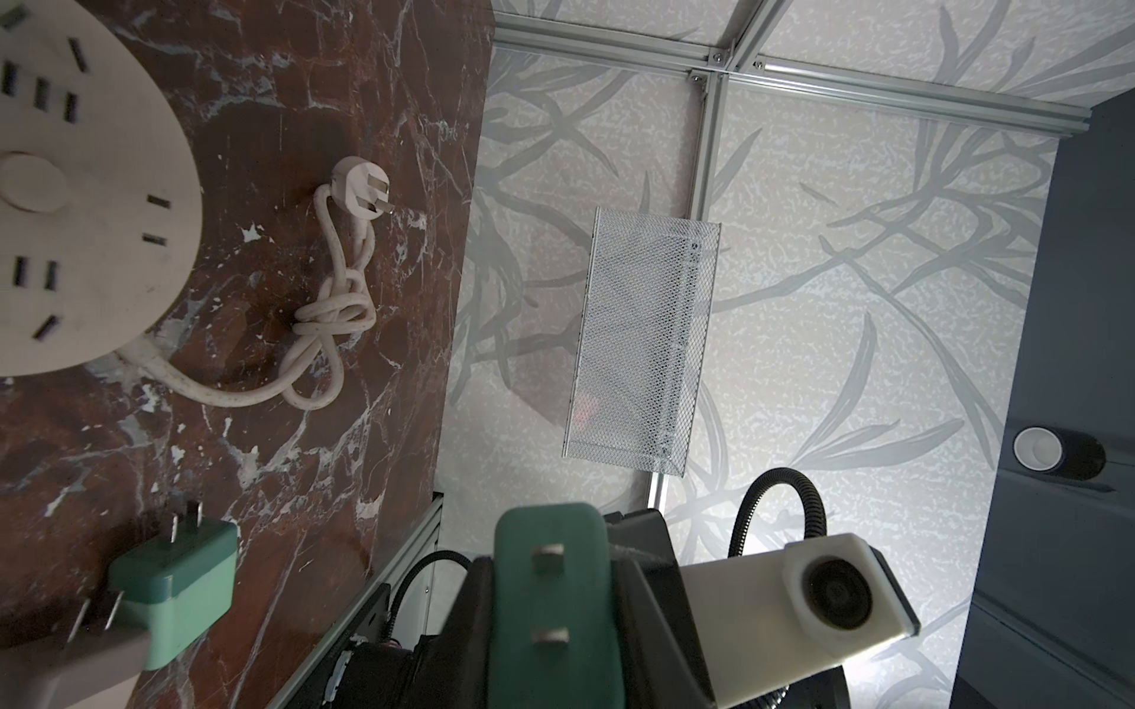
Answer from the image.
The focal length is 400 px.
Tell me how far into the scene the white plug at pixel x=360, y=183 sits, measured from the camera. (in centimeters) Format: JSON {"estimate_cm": 27.0}
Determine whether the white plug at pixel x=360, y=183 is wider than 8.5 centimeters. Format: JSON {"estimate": false}
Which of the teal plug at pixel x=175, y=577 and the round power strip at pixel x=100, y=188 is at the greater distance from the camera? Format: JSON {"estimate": "teal plug"}
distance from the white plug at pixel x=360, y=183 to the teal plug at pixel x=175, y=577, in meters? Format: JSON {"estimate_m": 0.224}
